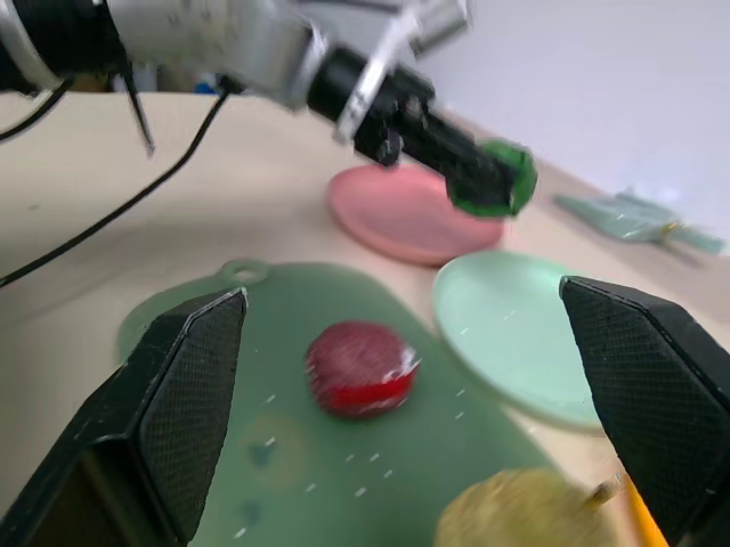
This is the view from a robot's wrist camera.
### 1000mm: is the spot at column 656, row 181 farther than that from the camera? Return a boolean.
false

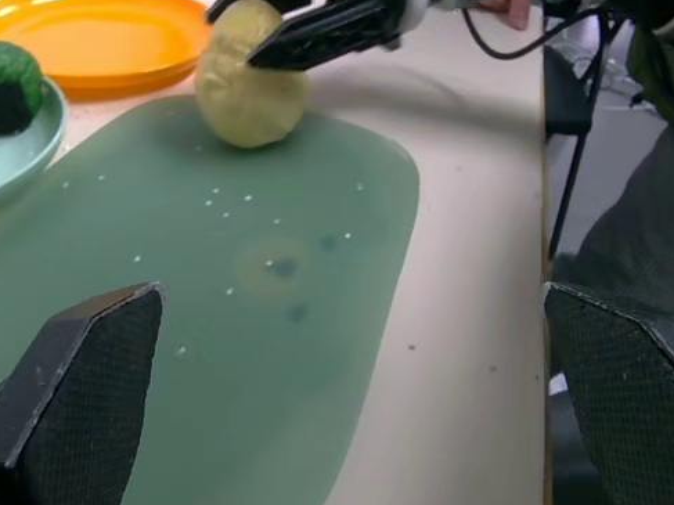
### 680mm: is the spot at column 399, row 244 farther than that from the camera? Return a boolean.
false

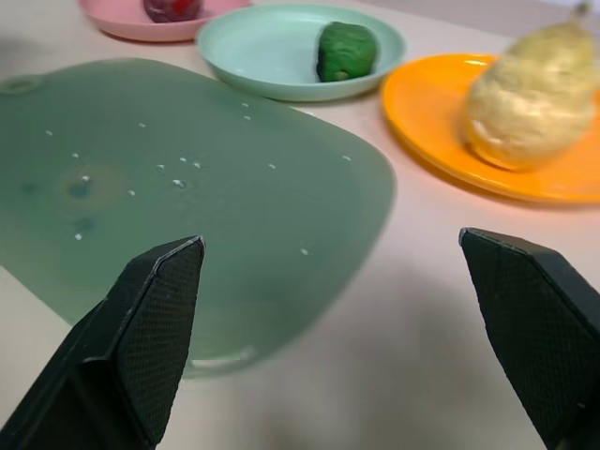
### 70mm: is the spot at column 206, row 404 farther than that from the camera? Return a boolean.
true

